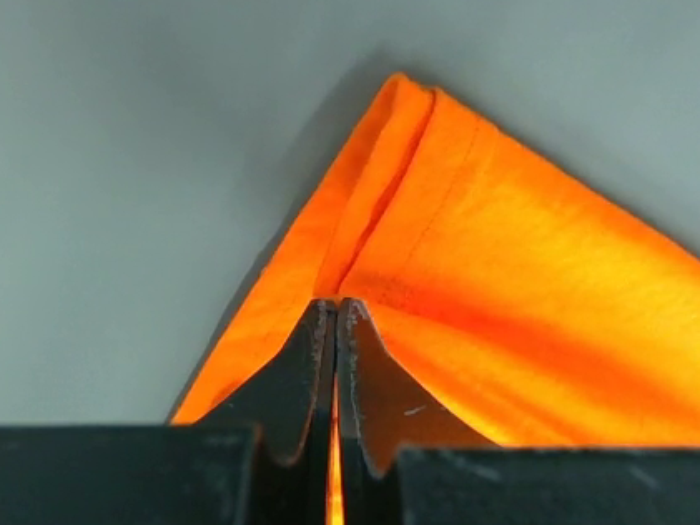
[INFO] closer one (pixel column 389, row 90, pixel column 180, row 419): pixel column 389, row 90
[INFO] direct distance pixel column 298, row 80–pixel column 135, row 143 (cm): 5
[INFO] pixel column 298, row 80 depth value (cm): 17
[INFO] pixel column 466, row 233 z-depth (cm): 19
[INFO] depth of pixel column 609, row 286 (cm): 20
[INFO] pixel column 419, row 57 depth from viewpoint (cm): 17
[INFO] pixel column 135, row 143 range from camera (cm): 17
